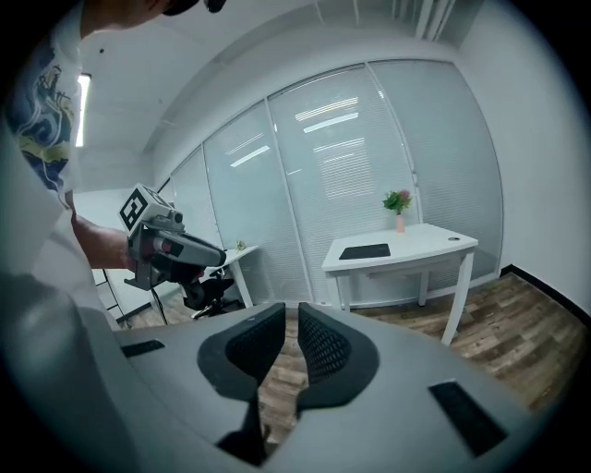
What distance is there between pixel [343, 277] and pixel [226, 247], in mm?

1519 mm

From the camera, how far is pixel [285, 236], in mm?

1441 mm

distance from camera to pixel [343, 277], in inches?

49 in

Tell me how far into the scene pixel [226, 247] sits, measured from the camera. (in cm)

181 cm

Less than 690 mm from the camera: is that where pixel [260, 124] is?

No

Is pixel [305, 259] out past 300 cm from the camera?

No

